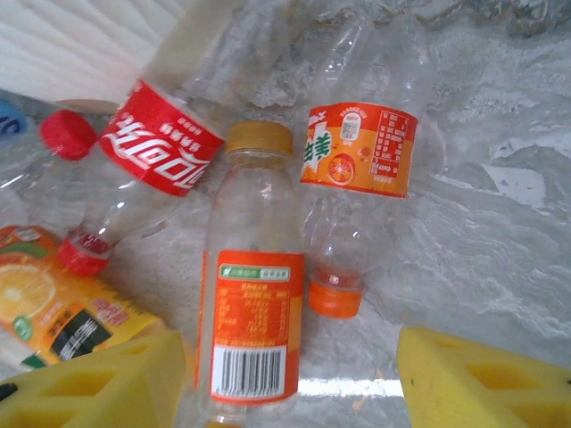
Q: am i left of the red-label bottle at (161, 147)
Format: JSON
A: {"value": false}
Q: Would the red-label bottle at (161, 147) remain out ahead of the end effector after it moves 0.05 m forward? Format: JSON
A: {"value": true}
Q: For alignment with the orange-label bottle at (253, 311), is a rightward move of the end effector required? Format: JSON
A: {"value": false}
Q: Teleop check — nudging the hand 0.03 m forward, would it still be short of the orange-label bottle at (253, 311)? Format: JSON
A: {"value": true}
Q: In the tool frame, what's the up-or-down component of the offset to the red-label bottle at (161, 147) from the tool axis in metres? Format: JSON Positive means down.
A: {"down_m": -0.024}
